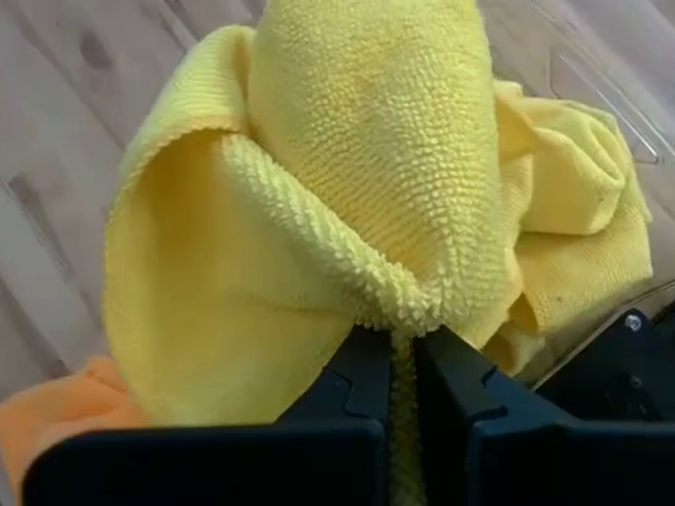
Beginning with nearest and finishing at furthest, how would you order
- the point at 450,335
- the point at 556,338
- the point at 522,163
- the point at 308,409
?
the point at 308,409 < the point at 450,335 < the point at 522,163 < the point at 556,338

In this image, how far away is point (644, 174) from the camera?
0.989 ft

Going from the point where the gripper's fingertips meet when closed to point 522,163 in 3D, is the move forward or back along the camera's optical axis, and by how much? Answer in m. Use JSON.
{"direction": "forward", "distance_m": 0.092}

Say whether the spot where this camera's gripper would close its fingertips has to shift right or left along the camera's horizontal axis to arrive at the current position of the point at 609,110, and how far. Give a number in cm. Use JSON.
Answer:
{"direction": "right", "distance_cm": 17.4}

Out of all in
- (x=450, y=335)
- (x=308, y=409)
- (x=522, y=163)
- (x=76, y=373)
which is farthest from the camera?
(x=76, y=373)

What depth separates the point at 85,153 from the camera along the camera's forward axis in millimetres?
347

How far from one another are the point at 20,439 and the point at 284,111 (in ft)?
1.060

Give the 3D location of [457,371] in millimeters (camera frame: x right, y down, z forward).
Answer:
(19, 19, 73)

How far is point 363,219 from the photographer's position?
0.101 meters

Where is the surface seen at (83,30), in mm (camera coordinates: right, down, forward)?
(-192, -169, 354)

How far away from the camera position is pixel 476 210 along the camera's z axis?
0.323 feet

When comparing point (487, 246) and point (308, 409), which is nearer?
point (308, 409)

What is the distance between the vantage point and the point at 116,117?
1.136ft

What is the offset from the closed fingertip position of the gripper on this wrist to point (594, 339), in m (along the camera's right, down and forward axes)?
(0.142, 0.034, 0.163)

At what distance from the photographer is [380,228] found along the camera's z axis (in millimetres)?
99

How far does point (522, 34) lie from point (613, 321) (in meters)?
0.208

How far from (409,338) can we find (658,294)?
11.34 inches

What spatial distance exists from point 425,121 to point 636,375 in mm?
247

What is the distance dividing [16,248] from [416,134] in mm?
356

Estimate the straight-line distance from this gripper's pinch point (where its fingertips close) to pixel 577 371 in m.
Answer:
0.203

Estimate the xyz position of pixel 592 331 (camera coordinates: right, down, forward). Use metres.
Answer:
(0.163, 0.050, 0.281)

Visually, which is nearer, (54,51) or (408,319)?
(408,319)

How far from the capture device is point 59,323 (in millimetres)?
339

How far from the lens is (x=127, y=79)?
0.348 meters

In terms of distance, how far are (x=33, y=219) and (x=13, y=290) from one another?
0.053 m

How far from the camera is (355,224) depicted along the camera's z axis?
10.1 cm

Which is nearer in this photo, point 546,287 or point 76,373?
point 546,287
